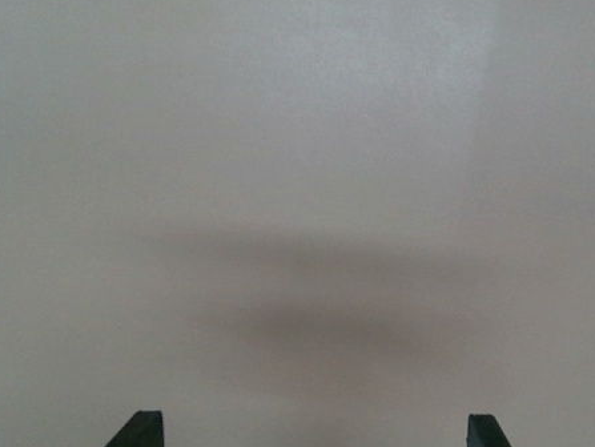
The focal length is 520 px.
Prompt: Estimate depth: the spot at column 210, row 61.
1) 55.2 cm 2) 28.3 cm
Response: 1

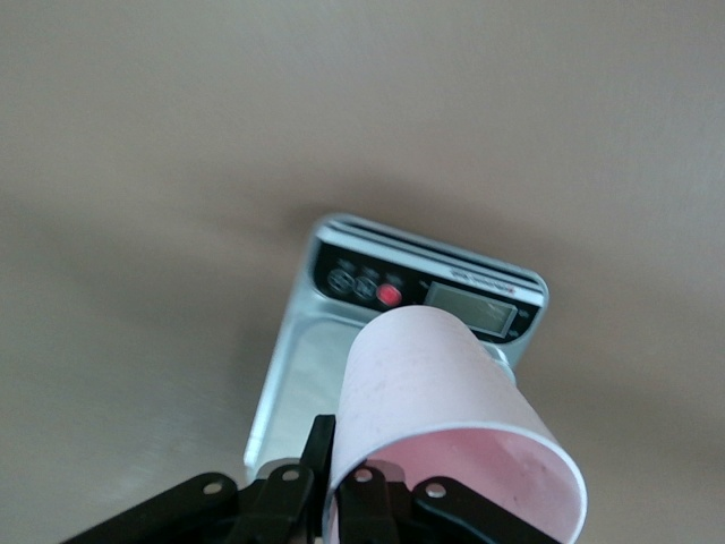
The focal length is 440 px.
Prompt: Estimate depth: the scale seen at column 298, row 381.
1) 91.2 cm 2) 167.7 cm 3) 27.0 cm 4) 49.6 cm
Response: 3

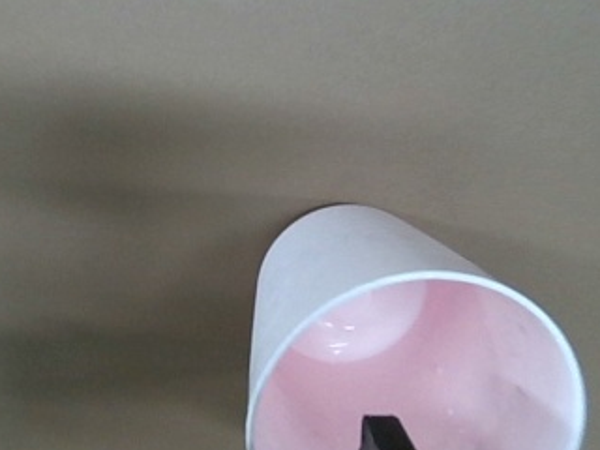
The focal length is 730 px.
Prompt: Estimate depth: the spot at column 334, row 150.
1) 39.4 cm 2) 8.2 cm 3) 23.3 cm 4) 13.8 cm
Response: 3

